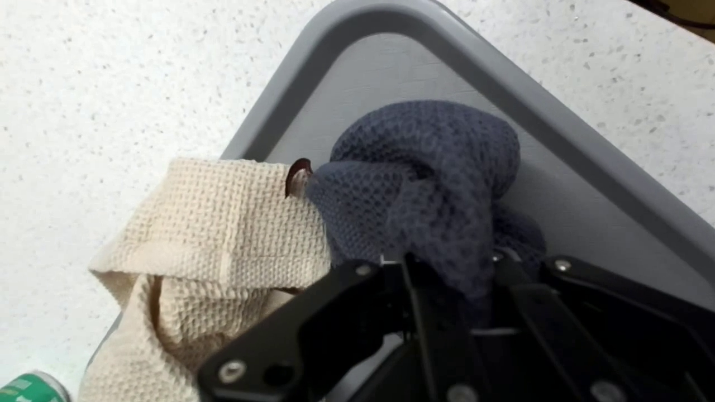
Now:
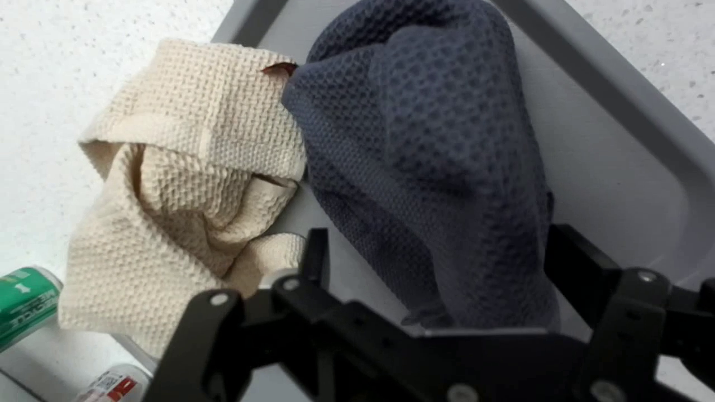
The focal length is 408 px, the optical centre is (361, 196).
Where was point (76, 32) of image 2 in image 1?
[82, 141]
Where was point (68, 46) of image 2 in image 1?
[74, 154]
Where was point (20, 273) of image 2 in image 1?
[21, 383]
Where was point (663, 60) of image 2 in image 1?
[680, 166]
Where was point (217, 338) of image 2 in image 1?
on the gripper
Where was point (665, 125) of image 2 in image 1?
[690, 233]
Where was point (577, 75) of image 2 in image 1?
[596, 182]
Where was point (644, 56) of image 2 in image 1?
[661, 162]
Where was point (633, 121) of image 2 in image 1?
[656, 226]
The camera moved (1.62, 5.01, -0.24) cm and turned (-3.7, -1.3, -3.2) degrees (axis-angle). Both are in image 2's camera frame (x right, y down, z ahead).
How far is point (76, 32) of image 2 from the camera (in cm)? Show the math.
Same point in image 1: (82, 141)
Lens distortion: small
Corrected for the turn = (82, 141) rotated by (3.7, 1.3, 3.2) degrees = (96, 100)
Shift in y = 100 - 32 = 68 px
Pixels from centre = 100 - 196 = -96 px
Depth = (focal length * move down - pixels from centre * move ahead) / shift = (408 * 5.01 - (-96) * (-0.24)) / 68 = (2044.08 - 23.04) / 68 = 2021.04 / 68 = 29.7 cm
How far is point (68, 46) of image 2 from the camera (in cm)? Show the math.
Same point in image 1: (74, 154)
Lens distortion: small
Corrected for the turn = (74, 154) rotated by (3.7, 1.3, 3.2) degrees = (88, 112)
Shift in y = 112 - 46 = 66 px
Pixels from centre = 112 - 196 = -84 px
Depth = (focal length * move down - pixels from centre * move ahead) / shift = (408 * 5.01 - (-84) * (-0.24)) / 66 = (2044.08 - 20.16) / 66 = 2023.92 / 66 = 30.7 cm
